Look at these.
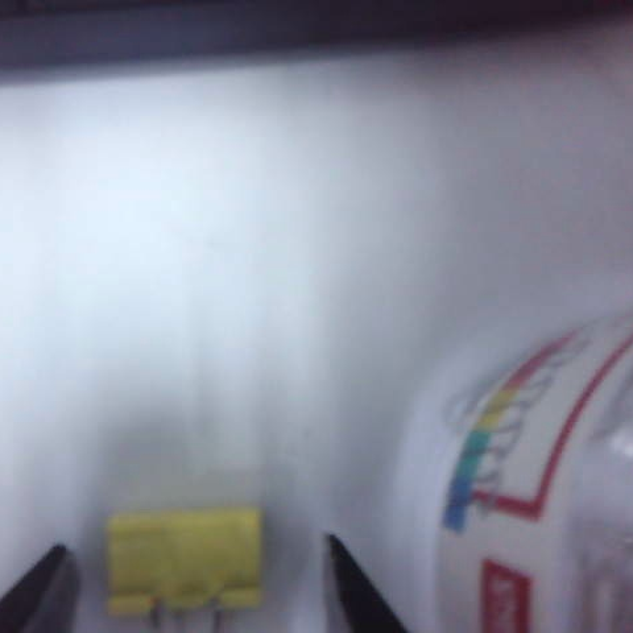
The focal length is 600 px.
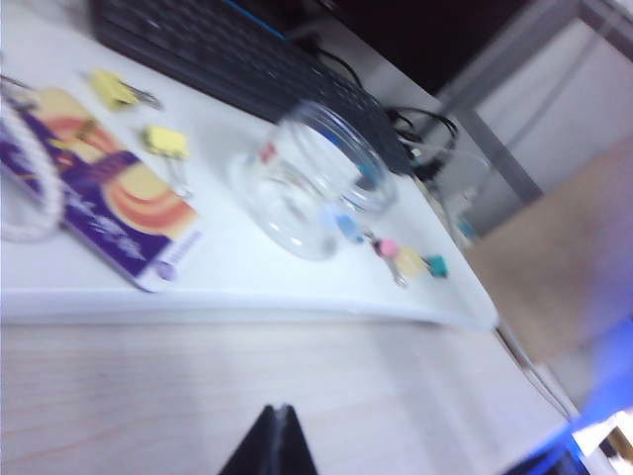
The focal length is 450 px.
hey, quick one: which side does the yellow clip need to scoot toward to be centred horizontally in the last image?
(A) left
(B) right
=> B
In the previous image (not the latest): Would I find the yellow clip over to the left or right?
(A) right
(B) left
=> B
